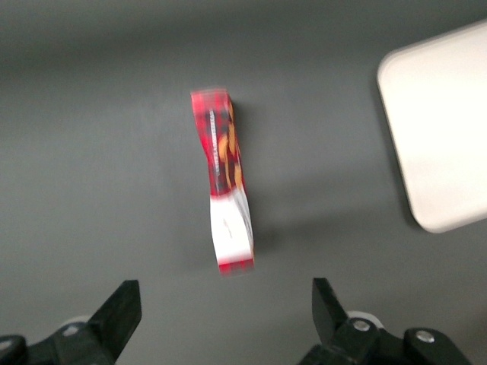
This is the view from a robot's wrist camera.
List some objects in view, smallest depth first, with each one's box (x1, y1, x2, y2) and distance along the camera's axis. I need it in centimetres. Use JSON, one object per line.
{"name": "red snack packet", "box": [191, 89, 253, 274], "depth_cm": 34.2}
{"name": "white rectangular tray", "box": [378, 22, 487, 233], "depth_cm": 42.2}

